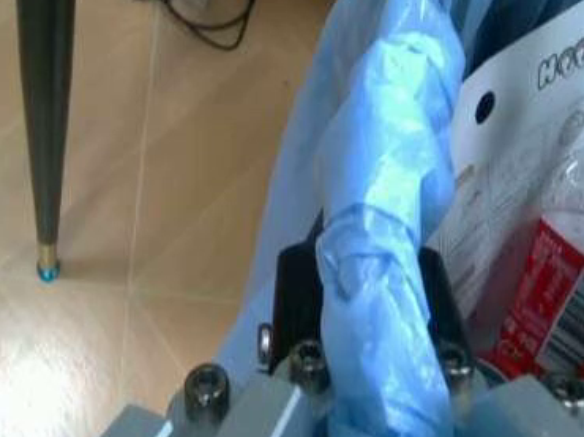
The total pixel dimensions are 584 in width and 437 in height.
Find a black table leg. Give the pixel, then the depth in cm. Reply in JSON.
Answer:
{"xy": [43, 56], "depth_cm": 46.8}

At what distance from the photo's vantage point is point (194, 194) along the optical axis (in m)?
0.903

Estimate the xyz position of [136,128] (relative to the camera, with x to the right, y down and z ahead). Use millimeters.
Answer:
(-270, -117, 906)

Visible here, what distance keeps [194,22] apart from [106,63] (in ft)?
0.583

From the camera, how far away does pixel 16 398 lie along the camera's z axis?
2.432 ft

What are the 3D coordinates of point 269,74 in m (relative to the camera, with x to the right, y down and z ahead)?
(-0.043, -0.210, 1.013)

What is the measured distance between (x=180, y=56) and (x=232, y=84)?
104mm

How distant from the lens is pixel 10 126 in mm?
847

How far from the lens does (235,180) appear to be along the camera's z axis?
93.1cm

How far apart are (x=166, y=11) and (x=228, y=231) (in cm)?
34.8

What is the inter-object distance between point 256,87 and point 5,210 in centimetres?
46.0

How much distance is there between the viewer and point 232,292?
868mm

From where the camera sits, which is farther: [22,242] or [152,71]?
[152,71]

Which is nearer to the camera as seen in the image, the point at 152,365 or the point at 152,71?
the point at 152,365

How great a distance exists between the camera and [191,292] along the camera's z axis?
0.852 m

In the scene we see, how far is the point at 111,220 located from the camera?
0.850m

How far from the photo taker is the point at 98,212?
2.780 ft
